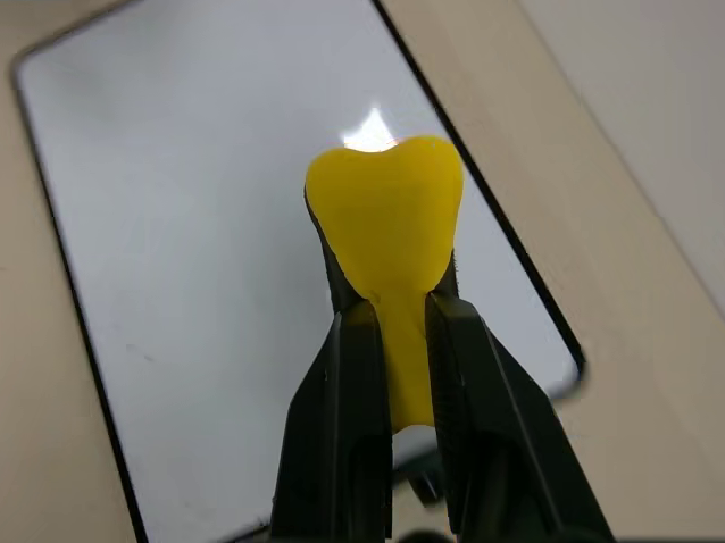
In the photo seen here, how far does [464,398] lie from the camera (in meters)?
0.067

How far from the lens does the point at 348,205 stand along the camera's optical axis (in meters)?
0.103

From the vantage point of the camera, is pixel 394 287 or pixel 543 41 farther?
pixel 543 41

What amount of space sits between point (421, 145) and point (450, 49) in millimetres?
161

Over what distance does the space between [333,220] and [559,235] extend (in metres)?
0.151

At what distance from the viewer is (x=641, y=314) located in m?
0.209

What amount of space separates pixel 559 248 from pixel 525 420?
168 millimetres

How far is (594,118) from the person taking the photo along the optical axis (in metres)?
0.243

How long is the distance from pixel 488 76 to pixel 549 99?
0.113 ft

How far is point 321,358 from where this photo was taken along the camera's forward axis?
0.248 feet

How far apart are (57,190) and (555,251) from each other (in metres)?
0.259

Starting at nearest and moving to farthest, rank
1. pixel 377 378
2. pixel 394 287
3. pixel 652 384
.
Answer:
pixel 377 378
pixel 394 287
pixel 652 384

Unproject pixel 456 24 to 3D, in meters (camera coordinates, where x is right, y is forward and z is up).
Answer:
(0.051, 0.241, 0.134)

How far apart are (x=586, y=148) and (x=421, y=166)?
16.5 cm

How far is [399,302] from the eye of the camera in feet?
0.321

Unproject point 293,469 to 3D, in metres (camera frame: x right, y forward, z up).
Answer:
(-0.009, 0.060, -0.027)

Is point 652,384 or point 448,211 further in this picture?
point 652,384

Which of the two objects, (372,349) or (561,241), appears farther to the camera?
(561,241)

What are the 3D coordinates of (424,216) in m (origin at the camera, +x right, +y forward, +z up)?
(0.014, 0.102, 0.013)

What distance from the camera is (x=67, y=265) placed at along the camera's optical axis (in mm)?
231

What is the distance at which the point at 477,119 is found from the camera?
22.9 cm

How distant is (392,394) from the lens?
9.1cm

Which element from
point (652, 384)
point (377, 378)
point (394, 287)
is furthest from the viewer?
point (652, 384)
